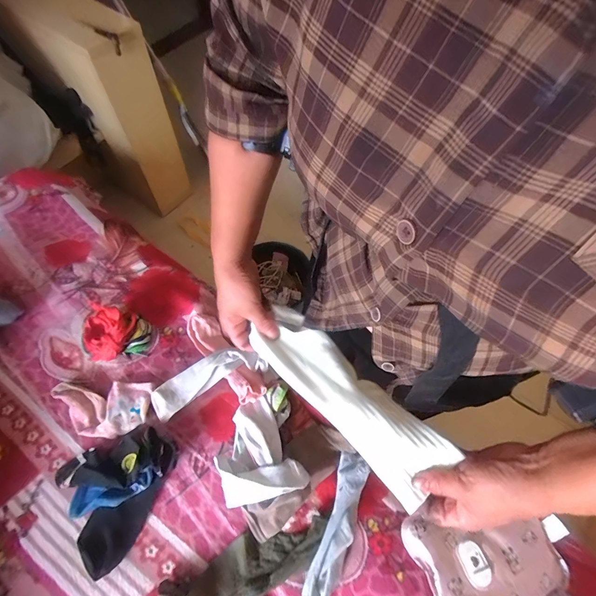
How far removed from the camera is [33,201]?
829 mm

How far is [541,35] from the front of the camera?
116mm

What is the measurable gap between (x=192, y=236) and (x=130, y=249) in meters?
0.655

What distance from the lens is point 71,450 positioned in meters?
0.602

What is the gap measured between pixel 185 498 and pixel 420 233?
606mm

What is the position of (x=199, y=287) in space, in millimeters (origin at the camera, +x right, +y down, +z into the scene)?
(-229, -24, 800)

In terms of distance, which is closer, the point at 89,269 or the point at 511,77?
the point at 511,77

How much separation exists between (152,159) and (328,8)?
1.328 m

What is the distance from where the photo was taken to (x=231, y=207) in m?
0.357

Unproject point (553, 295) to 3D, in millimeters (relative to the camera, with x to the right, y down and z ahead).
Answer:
(108, -1, 145)

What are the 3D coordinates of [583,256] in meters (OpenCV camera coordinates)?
(0.108, -0.016, 0.130)

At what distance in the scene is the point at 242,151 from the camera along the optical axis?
0.340m

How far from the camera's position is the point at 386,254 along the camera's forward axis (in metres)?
0.193

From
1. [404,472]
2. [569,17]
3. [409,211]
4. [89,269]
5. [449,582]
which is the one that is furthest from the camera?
[89,269]

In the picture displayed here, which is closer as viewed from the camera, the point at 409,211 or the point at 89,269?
the point at 409,211

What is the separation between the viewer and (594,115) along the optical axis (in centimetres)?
11.3

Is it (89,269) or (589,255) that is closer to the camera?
(589,255)

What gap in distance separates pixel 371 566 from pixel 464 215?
0.615 meters

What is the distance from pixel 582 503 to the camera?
26.1 cm

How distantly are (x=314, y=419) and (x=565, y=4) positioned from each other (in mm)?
640

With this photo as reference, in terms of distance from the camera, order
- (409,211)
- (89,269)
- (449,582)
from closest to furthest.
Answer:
(409,211) < (449,582) < (89,269)

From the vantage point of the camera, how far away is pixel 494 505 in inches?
11.44

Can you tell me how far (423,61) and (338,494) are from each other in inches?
23.75
